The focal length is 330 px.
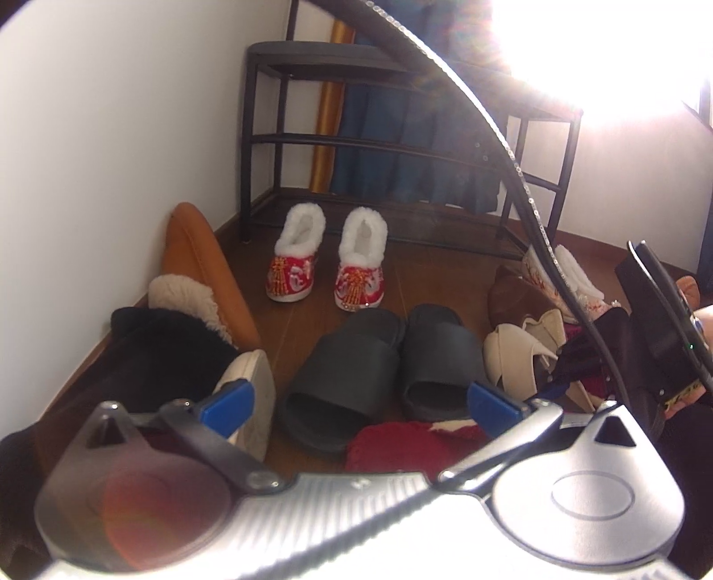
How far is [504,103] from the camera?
68.6 cm

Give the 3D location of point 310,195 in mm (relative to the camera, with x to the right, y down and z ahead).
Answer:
(-153, -346, 1020)

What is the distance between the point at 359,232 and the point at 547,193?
2.843 ft

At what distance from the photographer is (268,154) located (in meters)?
0.889

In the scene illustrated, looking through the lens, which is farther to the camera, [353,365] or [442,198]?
[442,198]

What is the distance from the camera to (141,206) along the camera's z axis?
1.174ft

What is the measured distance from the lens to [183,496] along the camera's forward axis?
5.0 cm

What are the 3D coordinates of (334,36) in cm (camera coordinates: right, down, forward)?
(-7.0, -80.5, 76.1)

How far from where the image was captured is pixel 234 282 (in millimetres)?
384

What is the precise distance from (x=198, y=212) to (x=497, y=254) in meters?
0.681

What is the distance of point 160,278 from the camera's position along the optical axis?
1.221ft

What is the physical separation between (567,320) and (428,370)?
0.421 metres

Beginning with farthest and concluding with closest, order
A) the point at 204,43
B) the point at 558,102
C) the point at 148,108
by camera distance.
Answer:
the point at 558,102 → the point at 204,43 → the point at 148,108

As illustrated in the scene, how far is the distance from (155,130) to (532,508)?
50.9 centimetres

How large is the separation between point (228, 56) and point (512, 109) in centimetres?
74.0

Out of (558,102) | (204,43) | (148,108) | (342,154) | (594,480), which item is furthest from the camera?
(342,154)

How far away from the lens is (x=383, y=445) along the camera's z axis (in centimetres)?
29.7

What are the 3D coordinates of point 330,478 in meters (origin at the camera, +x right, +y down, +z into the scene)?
(-0.005, 0.036, 0.060)

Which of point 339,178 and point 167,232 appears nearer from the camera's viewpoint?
point 167,232

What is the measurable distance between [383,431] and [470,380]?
0.126 metres

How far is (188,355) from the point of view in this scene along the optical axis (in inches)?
12.55

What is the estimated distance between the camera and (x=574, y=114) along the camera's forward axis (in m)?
0.564

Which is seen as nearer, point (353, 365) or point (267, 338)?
point (353, 365)
